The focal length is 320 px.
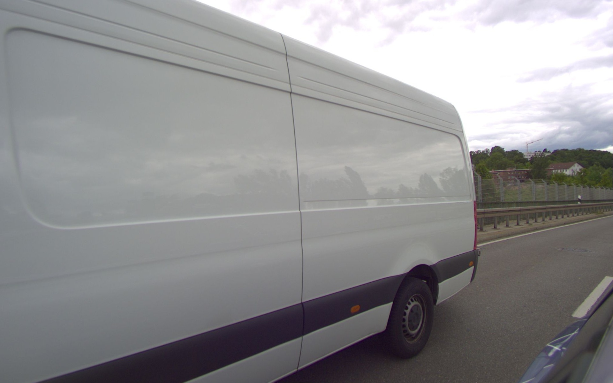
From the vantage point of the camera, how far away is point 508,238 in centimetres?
1058

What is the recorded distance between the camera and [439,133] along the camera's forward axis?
3.45 metres

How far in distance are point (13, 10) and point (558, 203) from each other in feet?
73.8

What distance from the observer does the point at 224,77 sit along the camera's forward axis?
1751mm

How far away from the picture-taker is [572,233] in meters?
12.1

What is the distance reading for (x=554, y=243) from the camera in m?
9.45

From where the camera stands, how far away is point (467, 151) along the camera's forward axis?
12.6 ft

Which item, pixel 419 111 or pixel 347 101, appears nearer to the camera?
pixel 347 101

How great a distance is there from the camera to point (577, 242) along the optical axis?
31.9ft

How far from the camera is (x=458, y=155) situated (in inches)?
145

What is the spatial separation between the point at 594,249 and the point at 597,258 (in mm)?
1686

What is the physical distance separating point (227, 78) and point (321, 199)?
0.98 m

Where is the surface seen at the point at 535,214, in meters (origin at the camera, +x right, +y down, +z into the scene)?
(12.82, 1.44, 17.43)

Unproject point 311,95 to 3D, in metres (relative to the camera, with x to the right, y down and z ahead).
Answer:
(0.07, -0.64, 2.29)

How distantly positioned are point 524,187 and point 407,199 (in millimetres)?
18176

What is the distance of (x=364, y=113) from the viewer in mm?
2645

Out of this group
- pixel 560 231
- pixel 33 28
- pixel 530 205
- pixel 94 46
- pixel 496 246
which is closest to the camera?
pixel 33 28

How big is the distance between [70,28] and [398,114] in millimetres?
2463

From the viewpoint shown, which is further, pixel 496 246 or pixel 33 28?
pixel 496 246

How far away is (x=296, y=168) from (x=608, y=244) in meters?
12.2

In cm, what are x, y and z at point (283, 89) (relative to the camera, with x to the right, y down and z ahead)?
(-12, -59, 199)

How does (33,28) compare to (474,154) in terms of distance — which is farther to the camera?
(474,154)

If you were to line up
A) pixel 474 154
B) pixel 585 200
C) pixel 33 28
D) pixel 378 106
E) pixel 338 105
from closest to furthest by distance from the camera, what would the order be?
pixel 33 28, pixel 338 105, pixel 378 106, pixel 474 154, pixel 585 200
